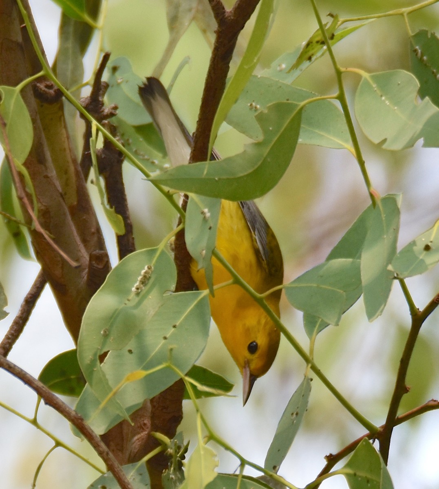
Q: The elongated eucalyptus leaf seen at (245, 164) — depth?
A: About 0.355 m.
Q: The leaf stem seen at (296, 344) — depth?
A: About 0.406 m.
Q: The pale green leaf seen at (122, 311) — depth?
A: About 0.387 m.
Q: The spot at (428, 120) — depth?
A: About 0.356 m.
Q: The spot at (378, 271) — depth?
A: About 0.358 m.
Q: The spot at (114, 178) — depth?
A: About 0.580 m.
